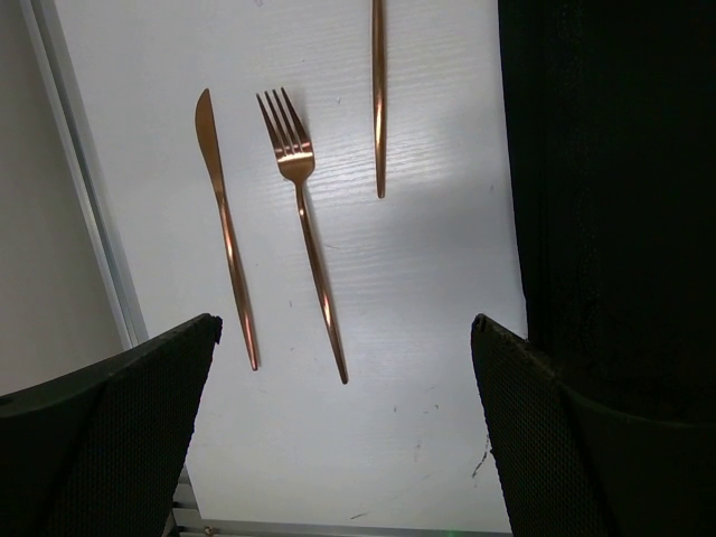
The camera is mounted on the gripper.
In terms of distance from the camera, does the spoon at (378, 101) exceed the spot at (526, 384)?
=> Yes.
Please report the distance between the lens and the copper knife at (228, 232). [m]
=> Depth: 0.327 m.
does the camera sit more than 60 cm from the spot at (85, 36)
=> No.
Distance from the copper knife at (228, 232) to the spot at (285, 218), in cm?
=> Roughly 4.6 cm.
